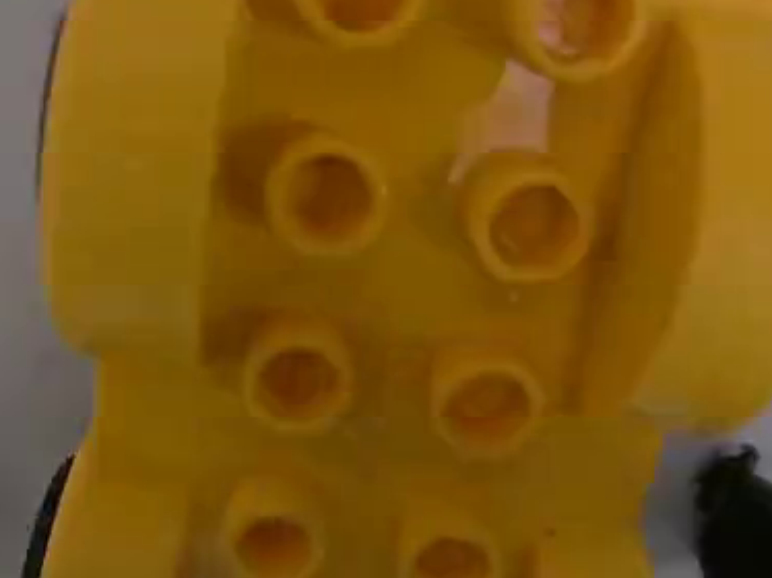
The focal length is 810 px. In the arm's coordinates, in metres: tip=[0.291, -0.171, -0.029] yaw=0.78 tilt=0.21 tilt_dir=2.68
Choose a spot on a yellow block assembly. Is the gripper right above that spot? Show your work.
Yellow block assembly: pixel (444, 197)
Spot straight below the gripper: (312, 519)
Gap right in the image ~ 0.012 m
Gap up in the image ~ 0.044 m
Image right, in the arm's axes = (cos(yaw), sin(yaw)) = (cos(0.78), sin(0.78)) = (0.711, 0.703)
Image up, in the arm's axes = (-sin(yaw), cos(yaw)) = (-0.703, 0.711)
Move = gap right * image right + gap up * image up = 0.012 * (0.711, 0.703) + 0.044 * (-0.703, 0.711) = (-0.022, 0.040) m
New position = tip + move = (0.291, -0.171) + (-0.022, 0.040) = (0.269, -0.131) m
Distance to move = sqrt((-0.022)**2 + 0.040**2) = 0.046 m
Lined up (within 0.02 m)? 0.046 >= 0.02, so no
